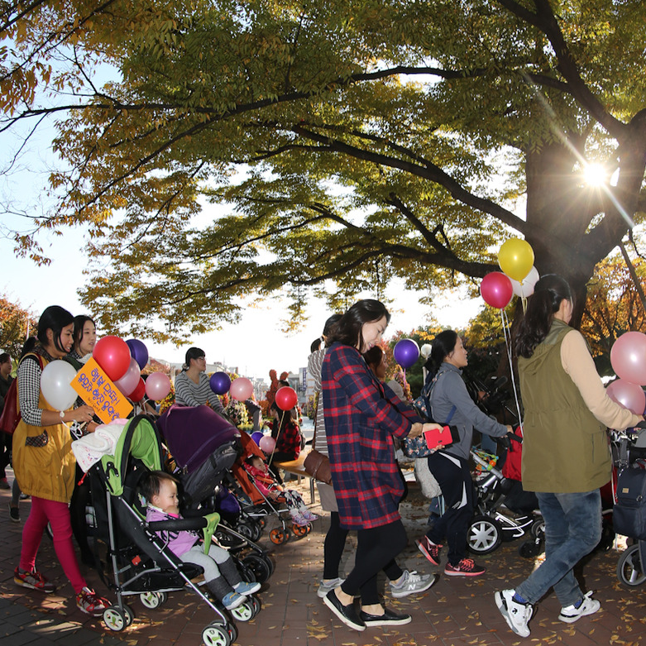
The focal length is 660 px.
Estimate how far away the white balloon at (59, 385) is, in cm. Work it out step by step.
Endpoints: (59, 359), (59, 411)
Real span ≈ 33.4 cm
Span in the image = 411 − 359 = 52 px
Depth = focal length × real span / span in the image = 660 × 33.4 / 52 = 423.9 cm
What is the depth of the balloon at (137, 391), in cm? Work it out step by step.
Endpoints: (144, 379), (130, 400)
Real span ≈ 22.7 cm
Span in the image = √((144 − 130)² + (400 − 379)²) = 25 px
Depth = focal length × real span / span in the image = 660 × 22.7 / 25 = 599.3 cm
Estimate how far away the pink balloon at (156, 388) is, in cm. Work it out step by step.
Endpoints: (158, 371), (158, 401)
Real span ≈ 32.5 cm
Span in the image = 401 − 371 = 30 px
Depth = focal length × real span / span in the image = 660 × 32.5 / 30 = 715.0 cm
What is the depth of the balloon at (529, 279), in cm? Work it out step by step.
Endpoints: (535, 267), (522, 296)
Real span ≈ 28.8 cm
Span in the image = √((535 − 522)² + (296 − 267)²) = 32 px
Depth = focal length × real span / span in the image = 660 × 28.8 / 32 = 594.0 cm
